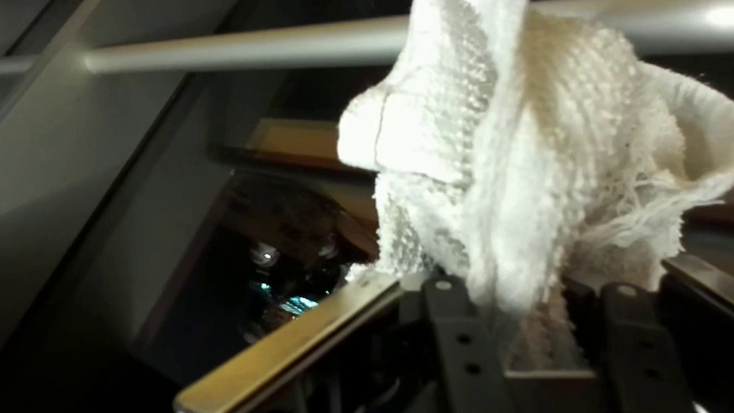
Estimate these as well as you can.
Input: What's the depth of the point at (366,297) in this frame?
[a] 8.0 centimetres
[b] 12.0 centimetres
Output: [b]
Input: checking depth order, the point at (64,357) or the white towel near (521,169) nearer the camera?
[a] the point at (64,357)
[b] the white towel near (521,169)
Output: [b]
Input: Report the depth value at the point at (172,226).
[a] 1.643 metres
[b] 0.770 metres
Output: [b]
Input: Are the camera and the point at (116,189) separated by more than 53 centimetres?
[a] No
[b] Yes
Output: [b]
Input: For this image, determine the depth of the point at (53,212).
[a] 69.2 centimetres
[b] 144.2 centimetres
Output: [a]
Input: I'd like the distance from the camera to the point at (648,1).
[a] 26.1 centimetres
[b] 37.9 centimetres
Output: [a]
